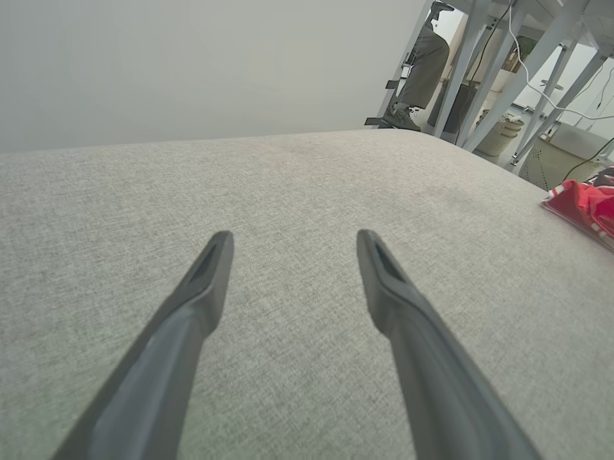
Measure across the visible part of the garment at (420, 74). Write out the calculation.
Actual span: about 32.1 cm
Endpoints: (408, 106), (437, 35)
Apparent span = sqrt((437 - 408)^2 + (106 - 35)^2) = 77 px
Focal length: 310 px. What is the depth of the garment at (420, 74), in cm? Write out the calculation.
Depth = focal length * actual span / apparent span = 310 * 32.1 / 77 = 129.2 cm
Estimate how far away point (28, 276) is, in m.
0.12
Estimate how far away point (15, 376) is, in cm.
9.1
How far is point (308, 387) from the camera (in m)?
0.11
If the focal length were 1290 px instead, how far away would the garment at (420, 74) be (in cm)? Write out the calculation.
Depth = focal length * actual span / apparent span = 1290 * 32.1 / 77 = 537.8 cm
